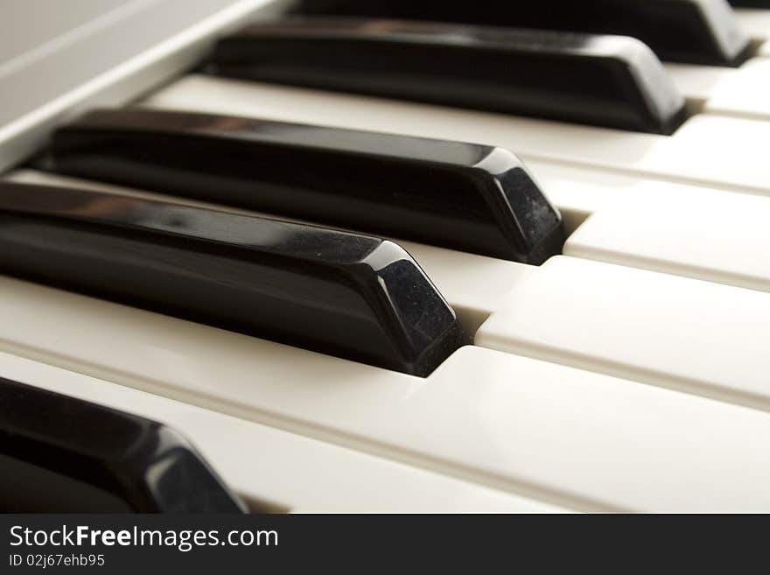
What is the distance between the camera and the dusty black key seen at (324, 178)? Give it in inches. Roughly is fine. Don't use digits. Ten inches.
